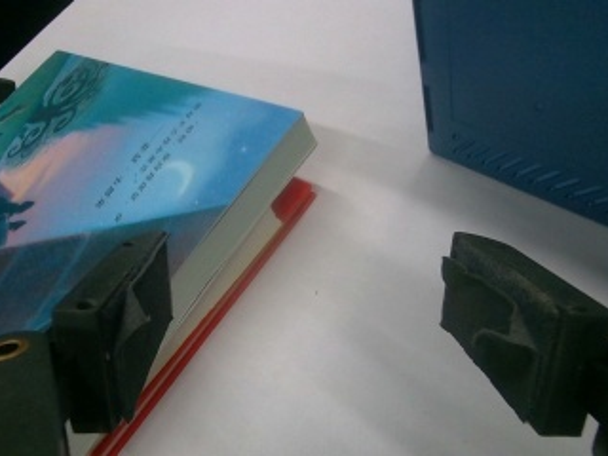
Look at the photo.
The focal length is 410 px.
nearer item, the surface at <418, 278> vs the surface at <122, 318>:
The surface at <122, 318>.
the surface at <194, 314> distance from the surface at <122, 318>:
4.0in.
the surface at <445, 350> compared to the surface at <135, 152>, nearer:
The surface at <445, 350>.
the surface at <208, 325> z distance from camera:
7.2in.
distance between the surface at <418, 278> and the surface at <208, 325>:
3.6in.
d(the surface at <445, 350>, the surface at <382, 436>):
1.5in.
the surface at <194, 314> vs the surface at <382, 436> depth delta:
0.9in.
